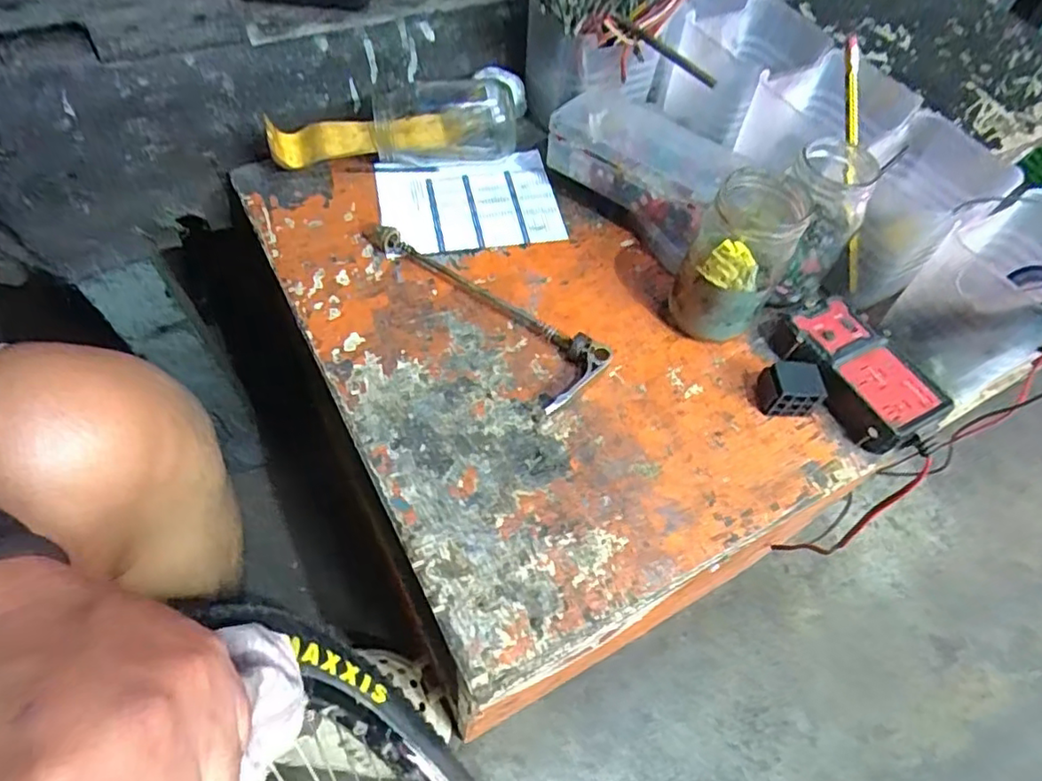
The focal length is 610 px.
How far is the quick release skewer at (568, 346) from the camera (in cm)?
42.4
